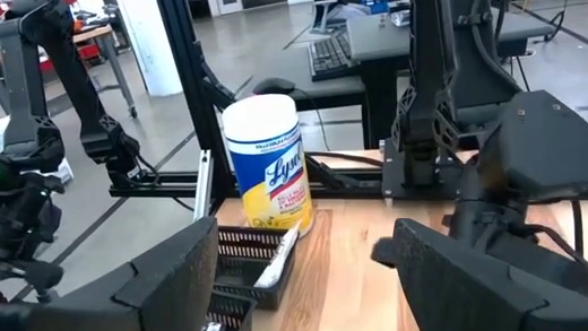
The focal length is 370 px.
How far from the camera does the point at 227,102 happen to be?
0.612 m

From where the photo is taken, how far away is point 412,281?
0.096 meters

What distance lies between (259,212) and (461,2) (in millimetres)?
359

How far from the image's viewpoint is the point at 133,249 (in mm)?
1970

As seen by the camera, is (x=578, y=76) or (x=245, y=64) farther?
(x=245, y=64)

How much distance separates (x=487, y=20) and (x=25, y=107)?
0.627 meters

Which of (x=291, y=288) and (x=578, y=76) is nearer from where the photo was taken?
(x=291, y=288)

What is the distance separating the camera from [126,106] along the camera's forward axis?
421.2cm

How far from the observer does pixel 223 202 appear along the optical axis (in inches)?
27.45

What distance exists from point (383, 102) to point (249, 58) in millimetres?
3803

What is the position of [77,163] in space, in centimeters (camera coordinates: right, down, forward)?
(-192.6, -2.0, 313.9)

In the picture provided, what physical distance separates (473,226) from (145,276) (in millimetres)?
311

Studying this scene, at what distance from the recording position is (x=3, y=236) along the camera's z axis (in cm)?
49.3

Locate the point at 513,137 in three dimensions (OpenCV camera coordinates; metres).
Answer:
(0.156, -0.020, 0.271)

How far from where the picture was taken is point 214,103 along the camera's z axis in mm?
619

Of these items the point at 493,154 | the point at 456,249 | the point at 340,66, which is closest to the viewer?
the point at 456,249

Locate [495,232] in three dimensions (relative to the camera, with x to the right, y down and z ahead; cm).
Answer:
(16.5, 5.5, 30.9)

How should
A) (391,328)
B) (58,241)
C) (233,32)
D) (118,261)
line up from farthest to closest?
(233,32)
(58,241)
(118,261)
(391,328)

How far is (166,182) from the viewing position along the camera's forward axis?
792mm

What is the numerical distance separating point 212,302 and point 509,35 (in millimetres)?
905

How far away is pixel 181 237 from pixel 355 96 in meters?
0.959

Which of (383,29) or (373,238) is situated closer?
(373,238)

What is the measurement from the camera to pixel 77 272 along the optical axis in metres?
1.855
